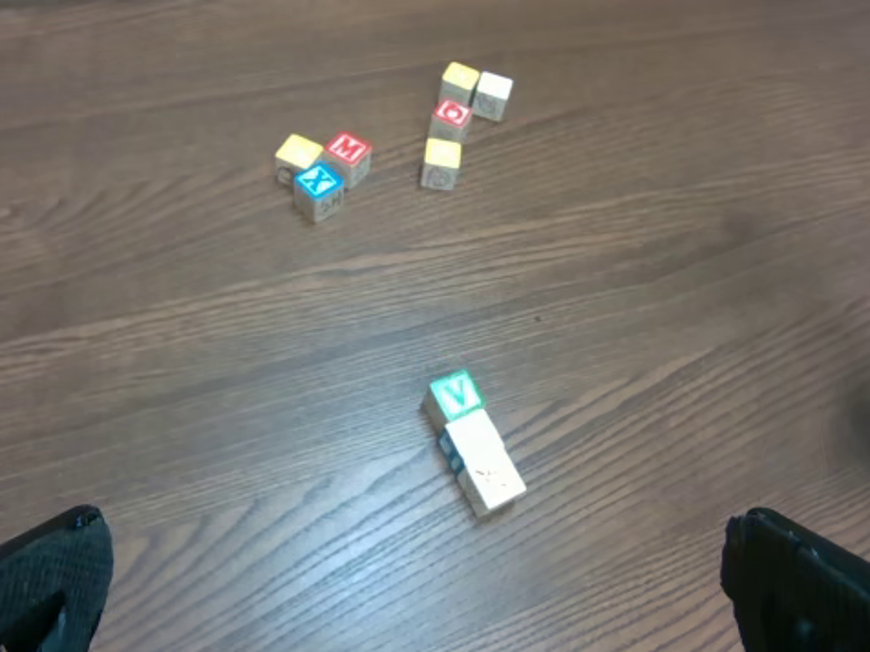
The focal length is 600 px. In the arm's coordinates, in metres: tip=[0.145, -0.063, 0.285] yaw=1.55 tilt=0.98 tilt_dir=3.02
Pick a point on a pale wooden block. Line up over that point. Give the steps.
Pale wooden block: at (318, 185)
Spot straight below the gripper: (333, 630)
Error right in the picture ≈ -0.037 m
Error up in the picture ≈ 0.315 m
Picture right, in the arm's axes = (cos(yaw), sin(yaw)) = (cos(1.55), sin(1.55)) = (0.021, 1.000)
Picture up, in the arm's axes = (-sin(yaw), cos(yaw)) = (-1.000, 0.021)
Move = error right * picture right + error up * picture up = -0.037 * (0.021, 1.000) + 0.315 * (-1.000, 0.021) = (-0.316, -0.030) m
New position = tip + move = (0.145, -0.063) + (-0.316, -0.030) = (-0.171, -0.093) m
Length of the move = sqrt((-0.316)^2 + (-0.030)^2) = 0.317 m
Lined up already (within 0.02 m)? 0.317 >= 0.02, so no
